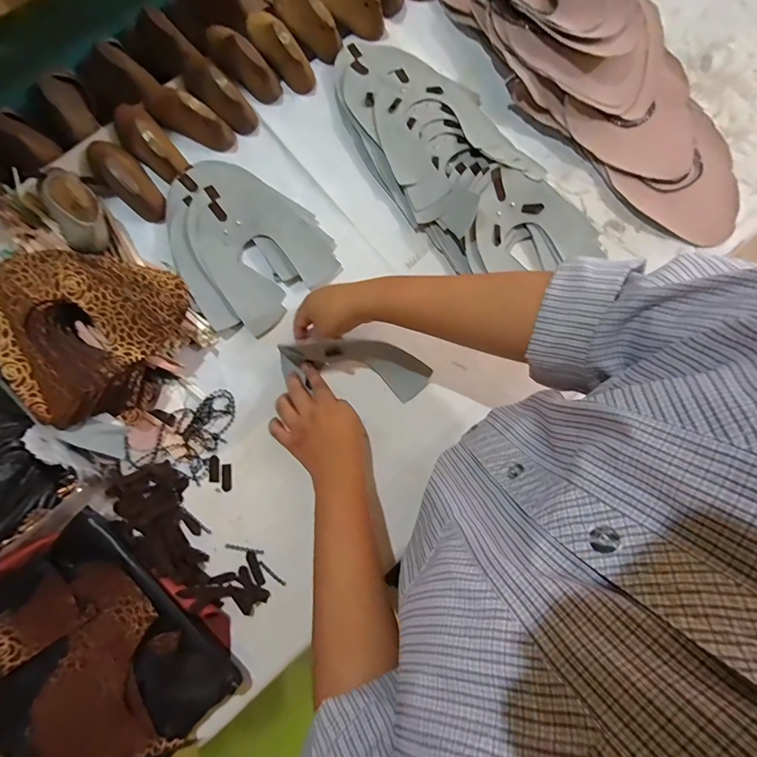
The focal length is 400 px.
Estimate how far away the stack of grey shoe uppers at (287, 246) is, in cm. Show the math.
Edges: (172, 184), (282, 319)
Physical span ~ 22.2 cm
Apparent span = sqrt((282 - 172)**2 + (319 - 184)**2) = 174 px
Distance from the camera = focal length * physical span / apparent span = 400 * 22.2 / 174 = 51.0 cm
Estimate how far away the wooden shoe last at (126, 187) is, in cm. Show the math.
Edges: (86, 148), (165, 215)
Physical span ~ 13.2 cm
Apparent span = sqrt((165 - 86)**2 + (215 - 148)**2) = 104 px
Distance from the camera = focal length * physical span / apparent span = 400 * 13.2 / 104 = 50.8 cm
